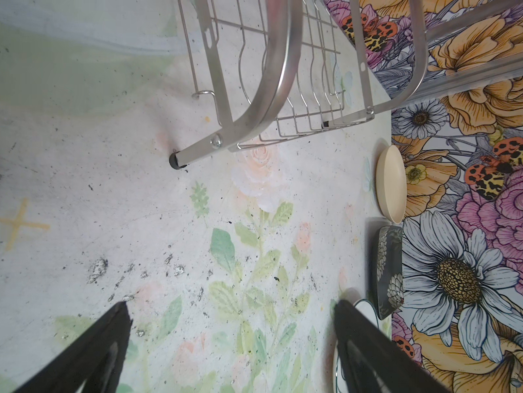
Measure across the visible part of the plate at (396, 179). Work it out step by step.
Actual span ≈ 18.8 cm
Opposite edges: (390, 146), (392, 221)
Span in pixels = sqrt((392 - 390)^2 + (221 - 146)^2) = 75 px
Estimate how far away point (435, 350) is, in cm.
59.4
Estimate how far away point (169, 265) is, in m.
0.209
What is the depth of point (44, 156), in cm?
15.5
